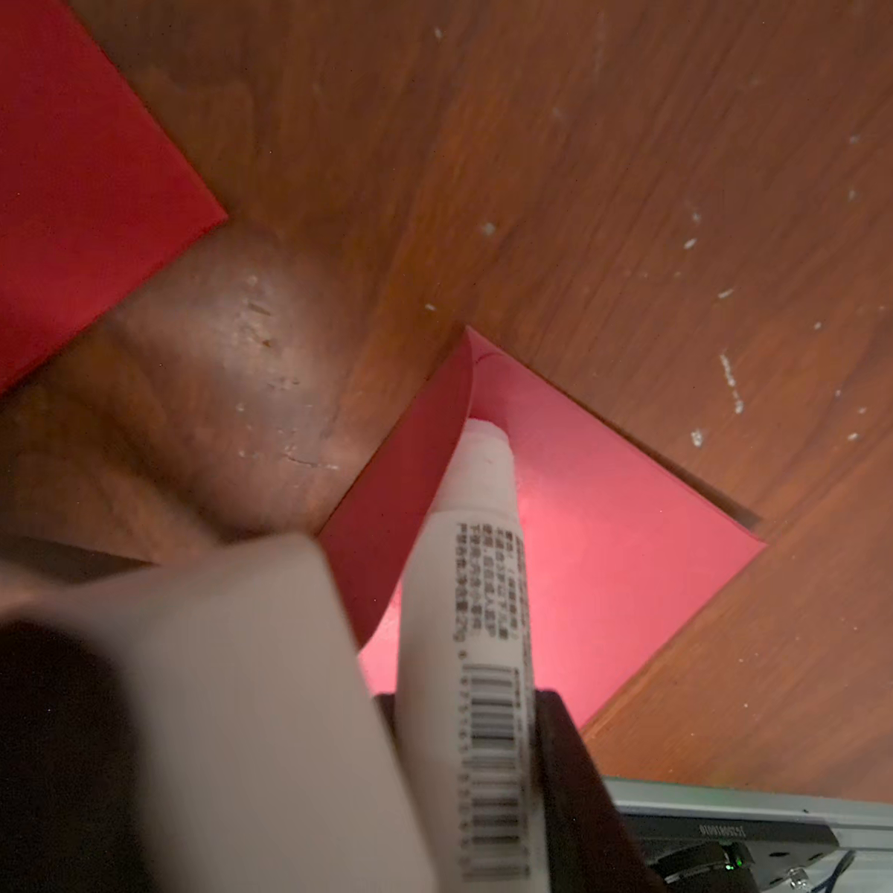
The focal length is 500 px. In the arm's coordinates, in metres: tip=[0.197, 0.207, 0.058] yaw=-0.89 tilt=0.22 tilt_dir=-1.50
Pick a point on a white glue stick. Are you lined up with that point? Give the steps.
White glue stick: pixel (463, 711)
Going straight down, the gripper lands at: (443, 535)
Error right in the picture ≈ -0.004 m
Error up in the picture ≈ 0.021 m, ignoring height (the point only appears below the landing spot because of the viewpoint)
Picture right, in the arm's axes = (cos(yaw), sin(yaw)) = (cos(-0.89), sin(-0.89)) = (0.629, -0.777)
Picture up, in the arm's axes = (-sin(yaw), cos(yaw)) = (0.777, 0.629)
Move = error right * picture right + error up * picture up = -0.004 * (0.629, -0.777) + 0.021 * (0.777, 0.629) = (0.014, 0.016) m
Target = tip + move = (0.197, 0.207) + (0.014, 0.016) = (0.211, 0.223) m
Length of the move = sqrt(0.014^2 + 0.016^2) = 0.021 m
Lined up (within 0.02 m)? 0.021 >= 0.02, so no
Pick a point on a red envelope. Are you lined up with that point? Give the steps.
Red envelope: pixel (632, 550)
Going straight down, the gripper lands at: (443, 535)
Error right in the picture ≈ 0.058 m
Error up in the picture ≈ -0.015 m
Picture right, in the arm's axes = (cos(yaw), sin(yaw)) = (cos(-0.89), sin(-0.89)) = (0.629, -0.777)
Picture up, in the arm's axes = (-sin(yaw), cos(yaw)) = (0.777, 0.629)
Move = error right * picture right + error up * picture up = 0.058 * (0.629, -0.777) + (-0.015) * (0.777, 0.629) = (0.025, -0.055) m
Target = tip + move = (0.197, 0.207) + (0.025, -0.055) = (0.222, 0.152) m
Length of the move = sqrt(0.025^2 + (-0.055)^2) = 0.060 m
Lined up (within 0.02 m)? 0.060 >= 0.02, so no
